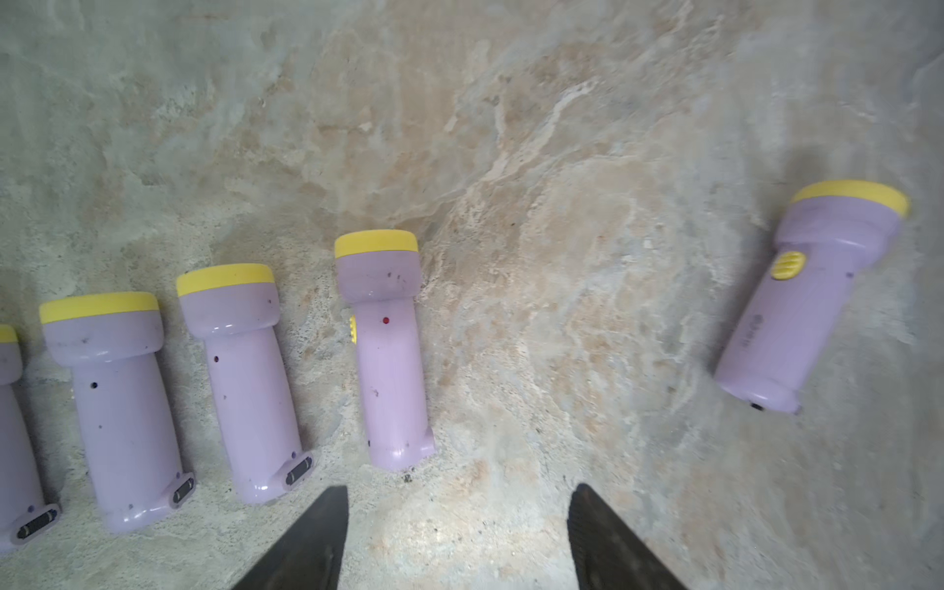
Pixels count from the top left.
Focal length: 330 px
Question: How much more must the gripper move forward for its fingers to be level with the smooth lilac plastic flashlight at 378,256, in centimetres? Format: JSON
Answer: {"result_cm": 9.6}

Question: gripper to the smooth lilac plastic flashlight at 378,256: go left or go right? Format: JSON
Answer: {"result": "left"}

